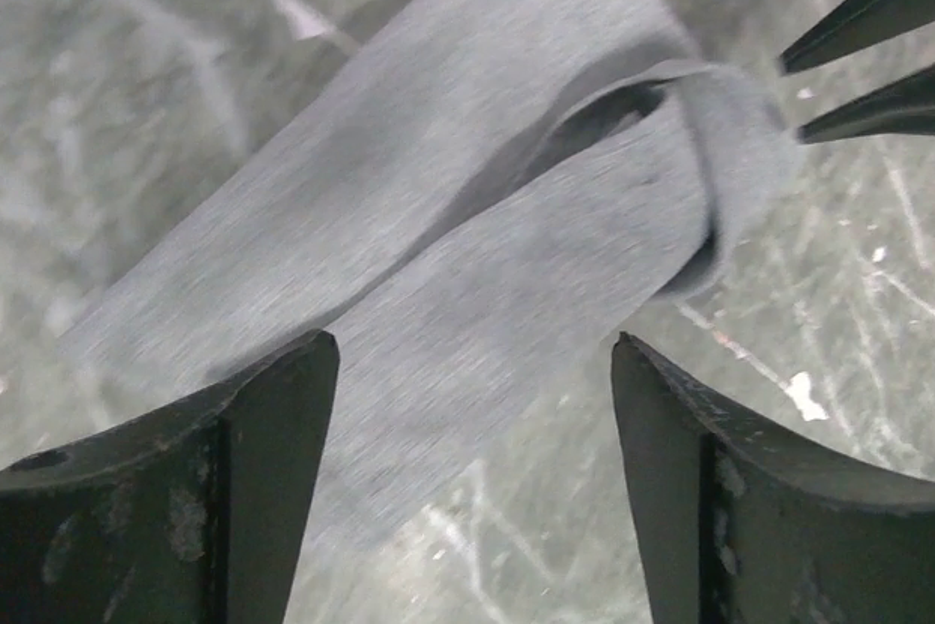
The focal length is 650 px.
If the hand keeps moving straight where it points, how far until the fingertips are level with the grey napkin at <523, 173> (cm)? 11.8cm
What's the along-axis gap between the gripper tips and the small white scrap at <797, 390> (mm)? 81mm
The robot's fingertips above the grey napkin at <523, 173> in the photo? No
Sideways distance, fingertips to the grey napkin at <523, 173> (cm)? Right by 1.6cm
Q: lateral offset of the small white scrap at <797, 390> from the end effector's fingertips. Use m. Right by 0.159m
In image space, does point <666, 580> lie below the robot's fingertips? Yes
